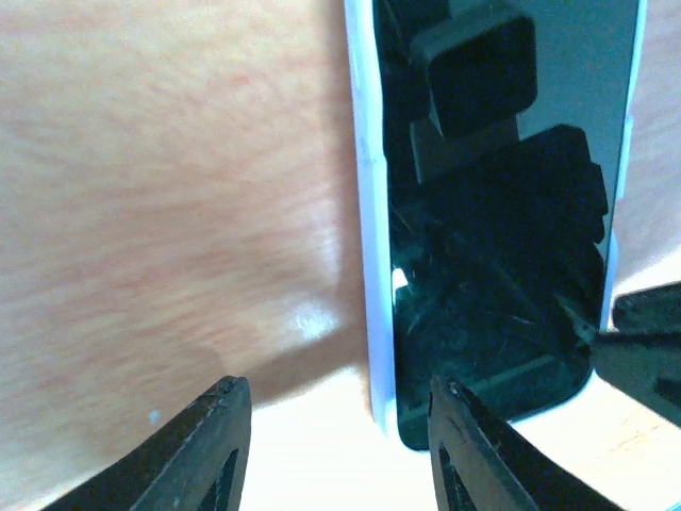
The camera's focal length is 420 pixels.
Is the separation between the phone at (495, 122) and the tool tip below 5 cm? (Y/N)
N

